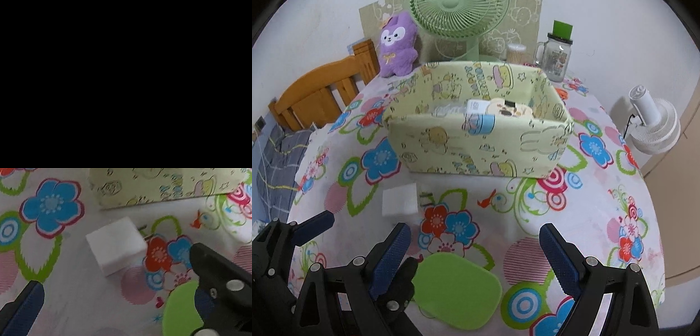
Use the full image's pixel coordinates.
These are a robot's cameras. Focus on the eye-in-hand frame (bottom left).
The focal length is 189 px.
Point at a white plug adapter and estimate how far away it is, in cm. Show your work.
Position in the image: (115, 245)
Endpoints: (94, 256), (140, 234)
Size in pixels = sqrt((140 - 94)^2 + (256 - 234)^2) = 51 px
Real size ≈ 4.6 cm
Depth = focal length * real size / size in pixels = 189 * 4.6 / 51 = 17.0 cm
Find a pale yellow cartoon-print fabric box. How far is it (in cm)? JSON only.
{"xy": [164, 168], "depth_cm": 16.8}
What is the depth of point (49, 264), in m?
0.18
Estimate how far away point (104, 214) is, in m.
0.21
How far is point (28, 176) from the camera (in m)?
0.25
